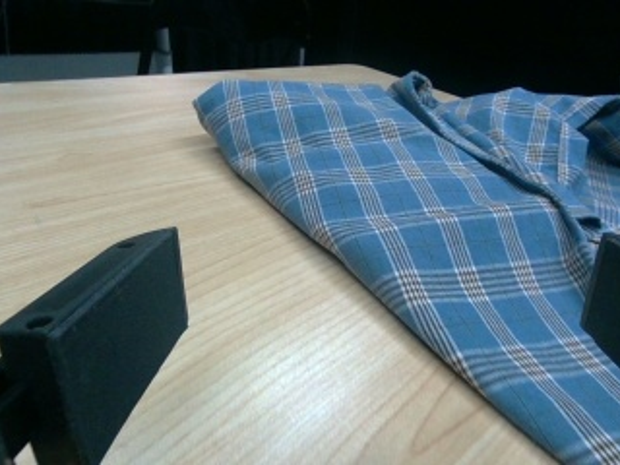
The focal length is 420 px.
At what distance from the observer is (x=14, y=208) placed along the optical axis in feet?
0.769

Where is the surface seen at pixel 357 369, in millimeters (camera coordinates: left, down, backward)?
(-19, 53, -161)

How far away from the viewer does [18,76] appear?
1.393 m

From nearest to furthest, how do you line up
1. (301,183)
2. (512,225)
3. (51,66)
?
(512,225) < (301,183) < (51,66)

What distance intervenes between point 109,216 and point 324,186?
11.8 cm

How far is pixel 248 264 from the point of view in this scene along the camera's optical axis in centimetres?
21.0

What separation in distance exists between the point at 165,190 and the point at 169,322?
0.190 metres

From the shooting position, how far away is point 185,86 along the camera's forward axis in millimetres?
467

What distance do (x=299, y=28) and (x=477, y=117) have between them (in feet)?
2.297

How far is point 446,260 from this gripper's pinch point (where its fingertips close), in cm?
9.5

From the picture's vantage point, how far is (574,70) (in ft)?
1.944

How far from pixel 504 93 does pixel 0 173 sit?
0.357 meters

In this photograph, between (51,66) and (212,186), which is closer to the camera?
(212,186)

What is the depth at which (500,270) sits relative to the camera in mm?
197

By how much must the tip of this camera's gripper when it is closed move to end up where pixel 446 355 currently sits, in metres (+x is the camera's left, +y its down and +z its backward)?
(-0.035, 0.042, -0.052)

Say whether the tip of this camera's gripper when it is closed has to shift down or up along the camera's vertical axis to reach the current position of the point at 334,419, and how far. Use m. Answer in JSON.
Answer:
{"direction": "down", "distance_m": 0.057}

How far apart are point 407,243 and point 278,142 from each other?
11.8cm

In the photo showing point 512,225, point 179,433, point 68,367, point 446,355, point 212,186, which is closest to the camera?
point 68,367

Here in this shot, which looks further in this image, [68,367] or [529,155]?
[529,155]

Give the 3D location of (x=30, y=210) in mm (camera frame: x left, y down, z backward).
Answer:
(148, -12, -233)

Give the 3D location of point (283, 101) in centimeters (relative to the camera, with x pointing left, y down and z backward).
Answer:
(1.6, -8.6, -27.7)

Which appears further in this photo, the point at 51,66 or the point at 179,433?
the point at 51,66

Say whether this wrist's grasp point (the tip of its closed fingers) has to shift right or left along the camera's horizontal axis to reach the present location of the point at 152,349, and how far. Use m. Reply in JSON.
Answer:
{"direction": "left", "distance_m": 0.050}

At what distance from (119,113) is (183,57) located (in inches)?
43.15

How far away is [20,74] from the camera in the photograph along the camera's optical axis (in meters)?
1.399

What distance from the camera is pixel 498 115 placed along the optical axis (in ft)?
1.014

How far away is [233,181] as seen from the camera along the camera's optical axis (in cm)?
28.6
